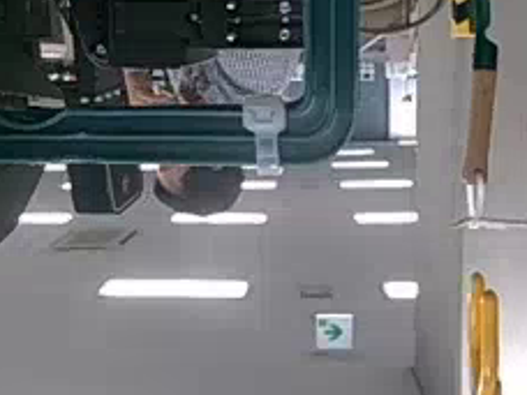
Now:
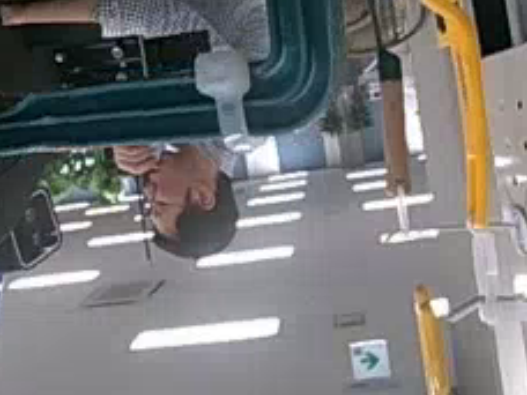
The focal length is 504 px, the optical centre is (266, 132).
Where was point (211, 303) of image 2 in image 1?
[182, 260]
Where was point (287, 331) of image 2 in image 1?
[255, 296]
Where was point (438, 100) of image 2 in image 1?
[437, 90]
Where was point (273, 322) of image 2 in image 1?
[242, 285]
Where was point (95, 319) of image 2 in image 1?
[65, 263]
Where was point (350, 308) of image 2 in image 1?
[318, 280]
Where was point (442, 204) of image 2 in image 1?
[425, 192]
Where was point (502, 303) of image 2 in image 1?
out of view
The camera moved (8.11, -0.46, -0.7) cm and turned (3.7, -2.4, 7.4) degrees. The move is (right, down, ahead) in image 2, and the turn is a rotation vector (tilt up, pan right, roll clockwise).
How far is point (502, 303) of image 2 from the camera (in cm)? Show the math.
In image 1: out of view, so can't triangulate
Depth by eye ≈ 20.4 cm
